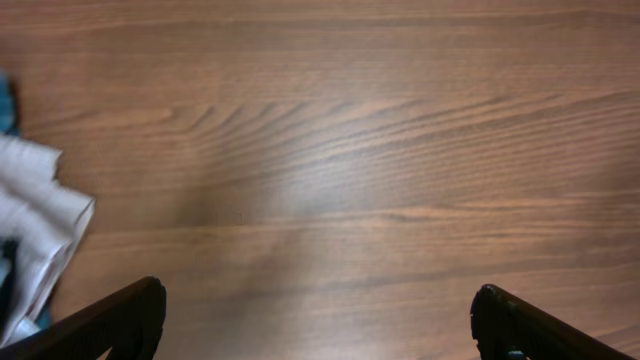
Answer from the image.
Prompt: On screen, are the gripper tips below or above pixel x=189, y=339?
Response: above

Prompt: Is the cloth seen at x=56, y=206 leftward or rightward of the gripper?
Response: left

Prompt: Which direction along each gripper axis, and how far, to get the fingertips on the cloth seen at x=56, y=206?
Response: 24.0 centimetres to the left / 7.7 centimetres down / 18.1 centimetres forward

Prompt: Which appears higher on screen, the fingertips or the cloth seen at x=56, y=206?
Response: the cloth seen at x=56, y=206

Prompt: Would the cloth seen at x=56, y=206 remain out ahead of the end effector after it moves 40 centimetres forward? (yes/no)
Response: no

